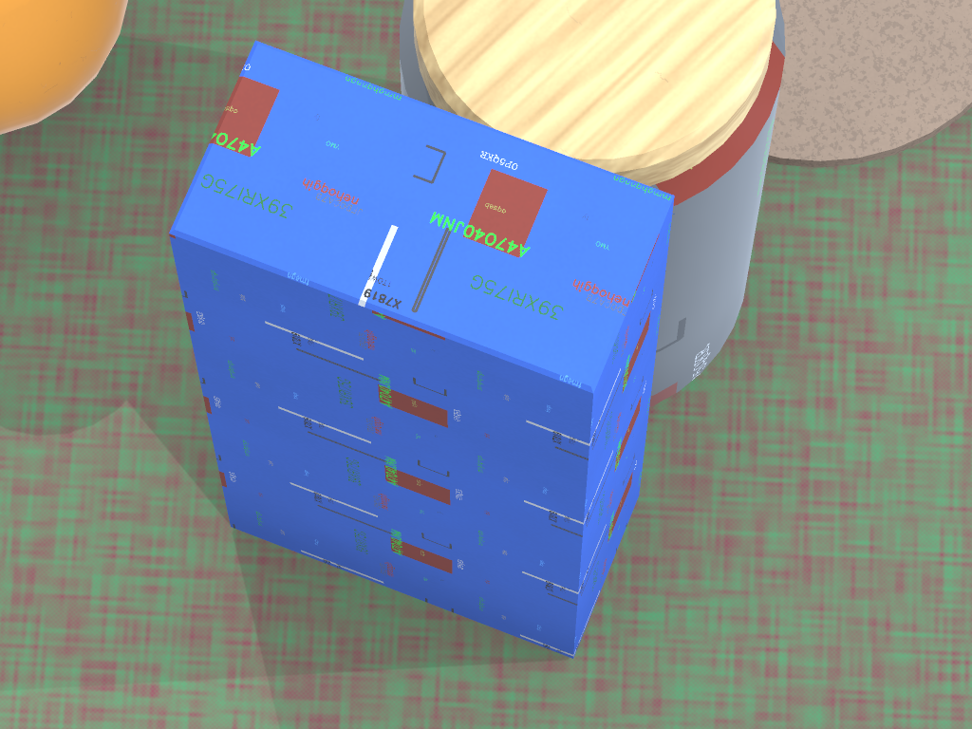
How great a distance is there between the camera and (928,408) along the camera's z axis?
36.26 inches

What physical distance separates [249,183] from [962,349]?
239 millimetres

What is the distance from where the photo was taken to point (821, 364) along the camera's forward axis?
3.032 feet

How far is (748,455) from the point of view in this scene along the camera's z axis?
0.92 metres

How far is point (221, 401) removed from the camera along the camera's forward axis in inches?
32.40

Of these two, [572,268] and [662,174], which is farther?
[662,174]

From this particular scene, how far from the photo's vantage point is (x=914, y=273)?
3.054 ft

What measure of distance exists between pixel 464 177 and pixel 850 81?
0.726 ft

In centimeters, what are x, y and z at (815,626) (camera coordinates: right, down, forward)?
(7.1, 5.6, 90.6)

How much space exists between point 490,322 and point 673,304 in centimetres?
12.9

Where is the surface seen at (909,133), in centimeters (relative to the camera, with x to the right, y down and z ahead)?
(9.4, -5.1, 93.7)

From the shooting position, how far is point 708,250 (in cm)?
83.6

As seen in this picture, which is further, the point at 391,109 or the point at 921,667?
the point at 921,667

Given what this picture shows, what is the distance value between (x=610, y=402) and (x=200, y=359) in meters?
0.09

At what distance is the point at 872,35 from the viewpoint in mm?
944

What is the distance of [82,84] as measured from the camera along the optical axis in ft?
3.00

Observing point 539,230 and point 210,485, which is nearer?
point 539,230
